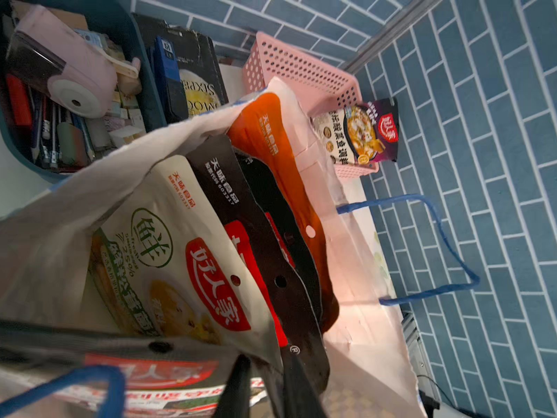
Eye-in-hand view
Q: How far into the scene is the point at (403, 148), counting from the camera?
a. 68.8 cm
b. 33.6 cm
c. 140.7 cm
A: a.
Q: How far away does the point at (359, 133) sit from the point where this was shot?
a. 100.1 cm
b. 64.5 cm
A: b.
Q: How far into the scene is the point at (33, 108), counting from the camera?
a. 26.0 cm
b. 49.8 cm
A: a.
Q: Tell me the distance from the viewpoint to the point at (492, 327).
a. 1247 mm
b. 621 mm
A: b.
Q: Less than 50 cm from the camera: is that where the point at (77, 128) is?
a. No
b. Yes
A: b.
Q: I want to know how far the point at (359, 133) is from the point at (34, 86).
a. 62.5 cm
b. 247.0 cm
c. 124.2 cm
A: a.
